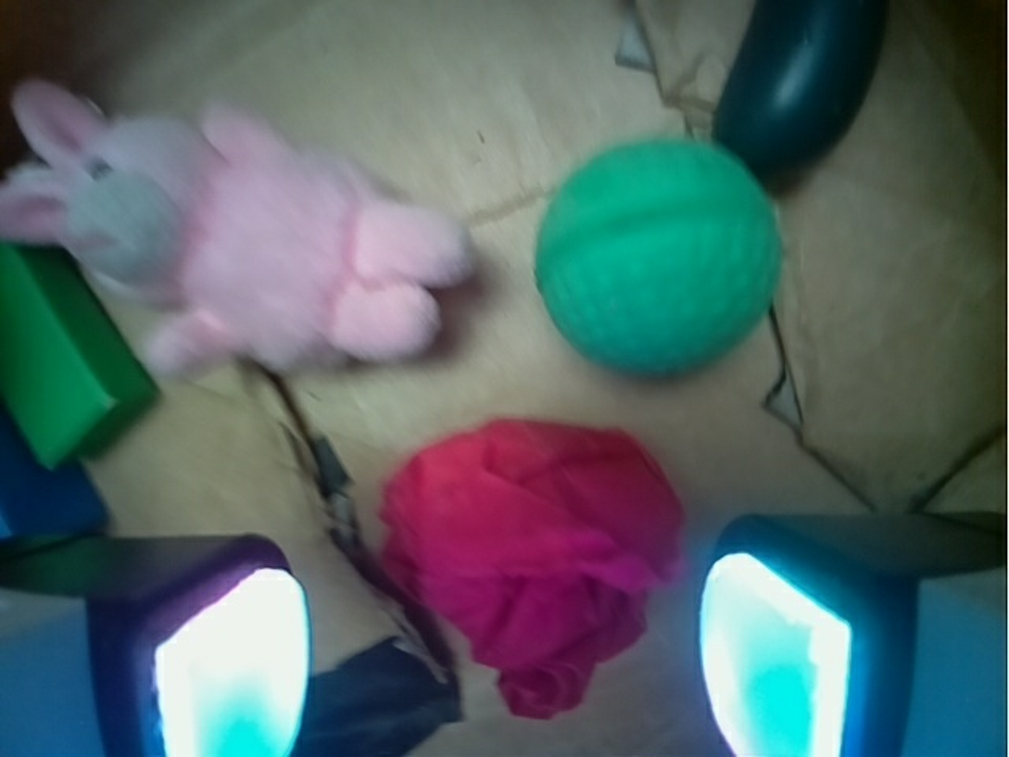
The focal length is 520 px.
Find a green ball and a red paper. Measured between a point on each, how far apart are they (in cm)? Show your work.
Green ball: pixel (658, 257), depth ≈ 7.3 cm
Red paper: pixel (535, 555), depth ≈ 6.7 cm
Gap in the image plane ≈ 4.4 cm
Depth gap = 7.3 − 6.7 = 0.6 cm
Total distance = √(gap in the image plane² + depth gap²) = √(4.4² + 0.6²) = 4.4 cm
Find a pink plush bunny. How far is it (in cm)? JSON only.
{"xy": [270, 237], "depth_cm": 8.8}
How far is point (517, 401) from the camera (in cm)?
11.2
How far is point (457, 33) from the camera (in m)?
0.108
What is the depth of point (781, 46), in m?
0.078
